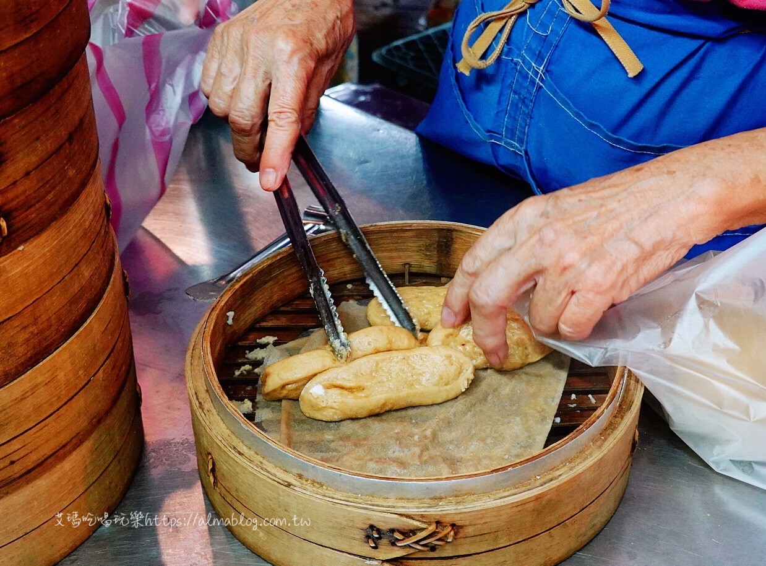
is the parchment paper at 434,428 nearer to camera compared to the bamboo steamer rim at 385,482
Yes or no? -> no
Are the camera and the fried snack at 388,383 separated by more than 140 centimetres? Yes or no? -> no
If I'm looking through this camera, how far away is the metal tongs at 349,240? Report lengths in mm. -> 887 millimetres
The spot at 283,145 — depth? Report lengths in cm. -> 85.2 centimetres
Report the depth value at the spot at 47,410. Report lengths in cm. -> 70.3 centimetres
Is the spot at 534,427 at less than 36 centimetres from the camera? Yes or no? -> no
